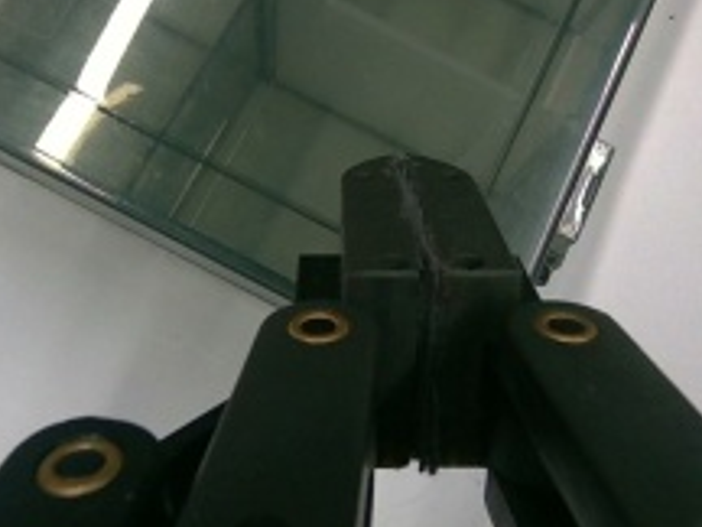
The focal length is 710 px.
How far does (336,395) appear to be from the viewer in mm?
68

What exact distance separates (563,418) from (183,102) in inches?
4.88

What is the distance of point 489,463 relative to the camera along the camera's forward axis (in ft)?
0.29

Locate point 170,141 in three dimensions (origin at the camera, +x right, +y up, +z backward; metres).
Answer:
(-0.041, 0.028, -0.160)

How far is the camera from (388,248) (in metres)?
0.09

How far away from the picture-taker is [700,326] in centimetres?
16.3

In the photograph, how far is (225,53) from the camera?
165 millimetres

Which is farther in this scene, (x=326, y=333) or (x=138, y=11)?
(x=138, y=11)

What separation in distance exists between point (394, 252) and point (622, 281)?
0.306ft

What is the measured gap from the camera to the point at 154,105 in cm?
16.1

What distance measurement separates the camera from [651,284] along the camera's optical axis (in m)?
0.16

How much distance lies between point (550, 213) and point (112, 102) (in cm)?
10.1

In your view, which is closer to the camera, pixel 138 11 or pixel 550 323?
pixel 550 323

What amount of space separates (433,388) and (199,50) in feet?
0.36

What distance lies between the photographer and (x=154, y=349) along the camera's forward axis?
151mm

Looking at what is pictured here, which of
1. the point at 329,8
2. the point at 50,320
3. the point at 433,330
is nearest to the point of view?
the point at 433,330

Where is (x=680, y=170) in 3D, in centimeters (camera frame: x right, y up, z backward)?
(8.0, 2.3, -17.1)

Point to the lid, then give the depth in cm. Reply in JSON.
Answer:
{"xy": [313, 37], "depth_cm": 13.9}

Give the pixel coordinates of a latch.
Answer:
[583, 206]
